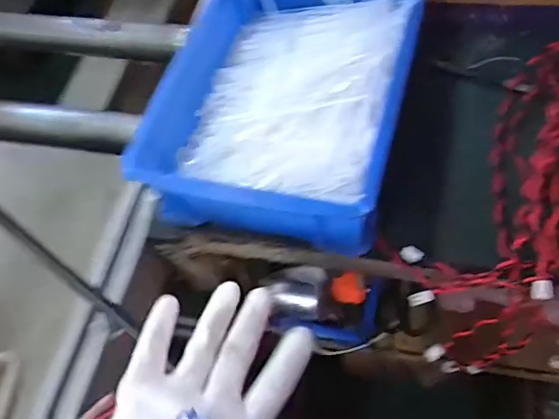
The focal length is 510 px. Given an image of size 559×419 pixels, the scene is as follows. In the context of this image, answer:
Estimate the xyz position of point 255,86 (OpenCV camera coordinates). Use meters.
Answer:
(-0.024, -0.123, 0.509)

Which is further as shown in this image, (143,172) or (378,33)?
(378,33)

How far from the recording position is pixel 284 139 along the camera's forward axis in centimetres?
46.5

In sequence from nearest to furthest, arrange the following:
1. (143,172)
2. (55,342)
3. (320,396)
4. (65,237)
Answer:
(143,172) < (55,342) < (65,237) < (320,396)

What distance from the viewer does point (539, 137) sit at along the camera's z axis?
1.502 ft

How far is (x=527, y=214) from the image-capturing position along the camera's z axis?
0.418 metres

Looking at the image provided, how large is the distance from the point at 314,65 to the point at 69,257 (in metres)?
0.298

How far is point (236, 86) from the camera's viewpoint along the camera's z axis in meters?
0.509

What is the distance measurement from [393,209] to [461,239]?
0.077 metres

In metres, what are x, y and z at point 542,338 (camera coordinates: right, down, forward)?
(0.247, 0.121, 0.470)

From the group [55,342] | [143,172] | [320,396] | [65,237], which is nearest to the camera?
[143,172]

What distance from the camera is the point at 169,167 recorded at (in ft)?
1.514

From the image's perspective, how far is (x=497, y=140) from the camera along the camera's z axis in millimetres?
479

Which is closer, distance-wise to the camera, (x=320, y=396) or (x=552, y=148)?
(x=552, y=148)

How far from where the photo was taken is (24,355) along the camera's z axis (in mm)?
457

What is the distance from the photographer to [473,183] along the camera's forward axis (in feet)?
1.497

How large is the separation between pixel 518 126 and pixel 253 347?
0.341 metres

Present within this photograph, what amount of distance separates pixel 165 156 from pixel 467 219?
274 millimetres

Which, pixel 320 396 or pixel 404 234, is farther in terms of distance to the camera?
pixel 320 396

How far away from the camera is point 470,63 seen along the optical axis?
535 mm

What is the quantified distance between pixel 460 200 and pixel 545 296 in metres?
0.108

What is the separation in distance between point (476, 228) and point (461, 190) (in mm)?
38

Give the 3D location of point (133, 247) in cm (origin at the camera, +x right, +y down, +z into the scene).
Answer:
(-13.5, 3.5, 49.1)
